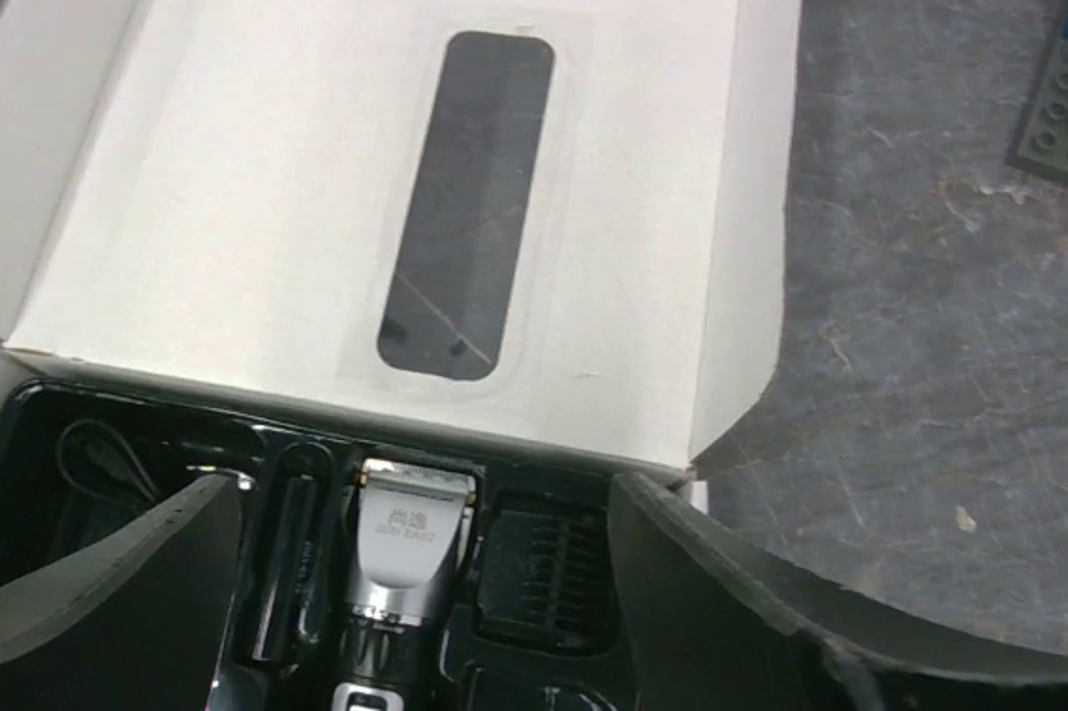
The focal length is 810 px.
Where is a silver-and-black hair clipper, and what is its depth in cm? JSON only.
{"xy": [414, 499], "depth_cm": 30.4}
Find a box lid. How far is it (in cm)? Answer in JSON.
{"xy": [160, 211], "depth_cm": 32.0}
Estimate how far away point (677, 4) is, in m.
0.331
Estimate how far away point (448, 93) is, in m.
0.328
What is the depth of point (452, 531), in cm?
29.7
